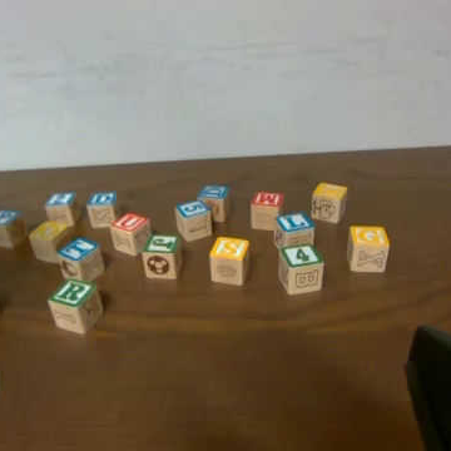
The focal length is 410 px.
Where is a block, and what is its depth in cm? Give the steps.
Pixel: (75, 305)
Edge pixels: (67, 280), (85, 332)
Size in the image = sqrt((85 - 67)^2 + (332 - 280)^2) = 55 px
Real size ≈ 4.6 cm
Depth = focal length * real size / size in the image = 410 * 4.6 / 55 = 34.3 cm
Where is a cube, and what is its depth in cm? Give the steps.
Pixel: (231, 248)
Edge pixels: (229, 238), (229, 283)
Size in the image = 283 - 238 = 45 px
Real size ≈ 4.1 cm
Depth = focal length * real size / size in the image = 410 * 4.1 / 45 = 37.4 cm
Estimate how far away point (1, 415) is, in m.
0.274
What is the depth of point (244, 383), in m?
0.279
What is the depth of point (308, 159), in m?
0.582
